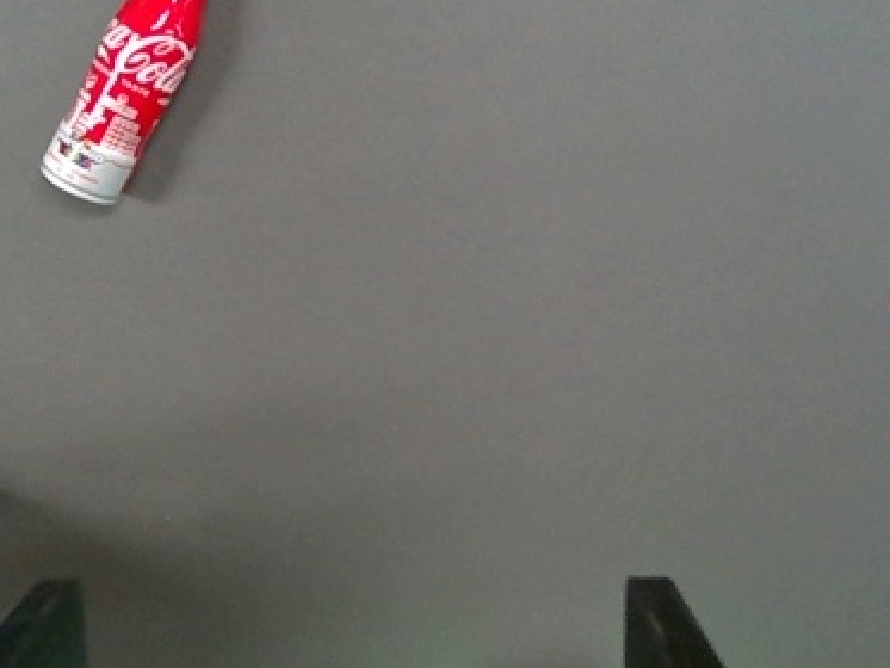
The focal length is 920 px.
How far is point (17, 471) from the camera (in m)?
0.668
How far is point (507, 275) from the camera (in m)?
0.636
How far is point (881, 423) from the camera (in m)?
0.664
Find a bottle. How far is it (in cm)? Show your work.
Location: (149, 41)
Opposite edges: (102, 36), (181, 75)
Size in the image = sqrt((181 - 102)**2 + (75 - 36)**2) = 88 px
Real size ~ 5.1 cm
Distance from the camera = focal length * real size / size in the image = 920 * 5.1 / 88 = 53.3 cm
